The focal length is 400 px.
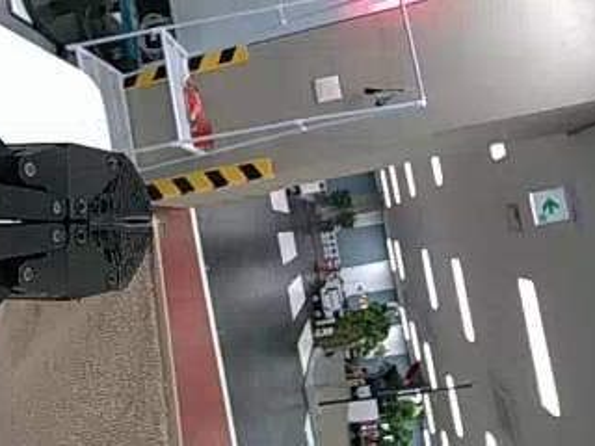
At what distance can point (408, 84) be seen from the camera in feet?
6.570

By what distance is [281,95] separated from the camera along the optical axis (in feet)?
6.849

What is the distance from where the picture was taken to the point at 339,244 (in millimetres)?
10608

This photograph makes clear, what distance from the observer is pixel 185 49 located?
2.145 m

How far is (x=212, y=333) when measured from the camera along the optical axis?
10.112ft

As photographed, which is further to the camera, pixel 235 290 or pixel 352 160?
pixel 235 290

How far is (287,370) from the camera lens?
546.4 cm

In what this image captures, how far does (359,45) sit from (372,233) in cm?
872.8

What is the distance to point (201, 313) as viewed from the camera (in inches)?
116.21

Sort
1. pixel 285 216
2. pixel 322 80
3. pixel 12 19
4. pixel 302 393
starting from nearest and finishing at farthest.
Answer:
1. pixel 12 19
2. pixel 322 80
3. pixel 302 393
4. pixel 285 216

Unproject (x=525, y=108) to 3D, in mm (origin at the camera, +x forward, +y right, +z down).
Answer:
(1935, 1084, -546)

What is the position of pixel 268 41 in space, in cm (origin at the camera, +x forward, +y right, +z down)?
(211.3, -15.4, -95.8)

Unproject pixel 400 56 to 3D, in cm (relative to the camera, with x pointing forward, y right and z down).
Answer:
(201.4, 51.3, -83.1)

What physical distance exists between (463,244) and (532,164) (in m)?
2.524

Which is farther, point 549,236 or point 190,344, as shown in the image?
point 549,236

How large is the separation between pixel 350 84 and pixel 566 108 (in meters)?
1.040

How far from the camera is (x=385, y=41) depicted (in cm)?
202.5

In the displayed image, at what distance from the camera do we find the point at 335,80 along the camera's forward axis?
6.740 ft

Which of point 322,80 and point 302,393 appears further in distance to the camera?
point 302,393

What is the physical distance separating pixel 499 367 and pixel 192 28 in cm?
513.2

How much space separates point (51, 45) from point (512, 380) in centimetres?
535.6

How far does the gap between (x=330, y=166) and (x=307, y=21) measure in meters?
0.762

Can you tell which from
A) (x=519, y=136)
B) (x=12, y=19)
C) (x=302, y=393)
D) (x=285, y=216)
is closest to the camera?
(x=12, y=19)
